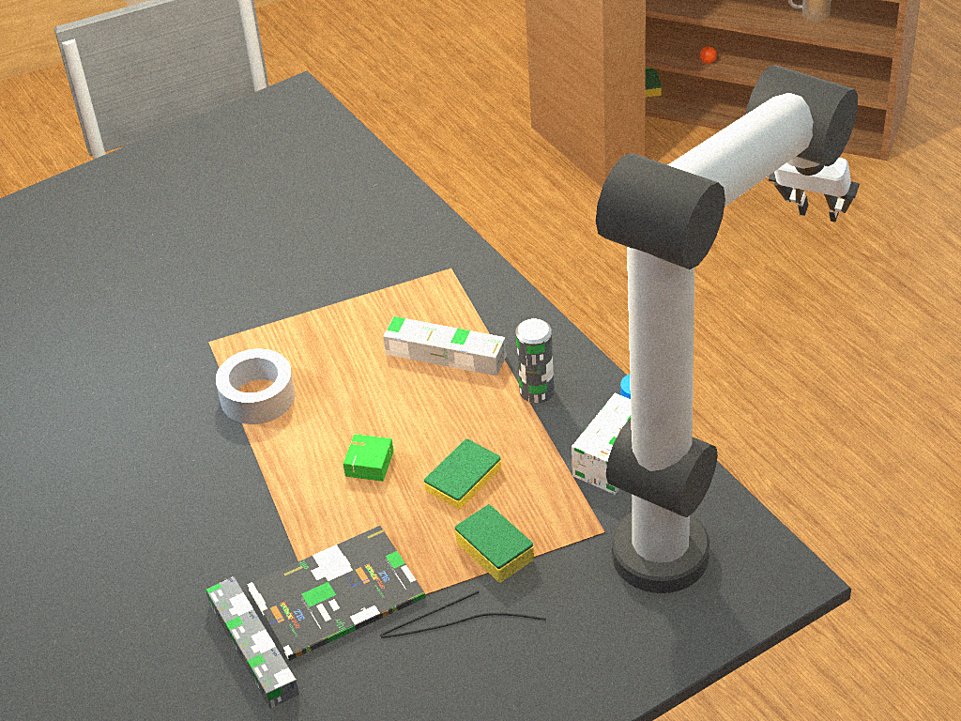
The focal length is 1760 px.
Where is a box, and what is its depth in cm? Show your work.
Position in the image: (445, 345)
Edges: (384, 334), (505, 357)
Size in the image = sqrt((505 - 384)**2 + (357 - 334)**2) = 123 px
Real size ~ 19.3 cm
Depth = focal length * real size / size in the image = 1760 * 19.3 / 123 = 276.2 cm
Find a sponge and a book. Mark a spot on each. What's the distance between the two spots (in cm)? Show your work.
Sponge: at (463, 473), depth ~ 254.7 cm
Book: at (335, 592), depth ~ 242.4 cm
Gap in the image plane ~ 23.4 cm
Depth gap = 254.7 - 242.4 = 12.3 cm
Total distance = sqrt(gap in the image plane**2 + depth gap**2) = sqrt(23.4**2 + 12.3**2) = 26.4 cm
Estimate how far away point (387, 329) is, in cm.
274.9
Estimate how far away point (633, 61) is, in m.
4.251
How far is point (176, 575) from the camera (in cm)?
247.9
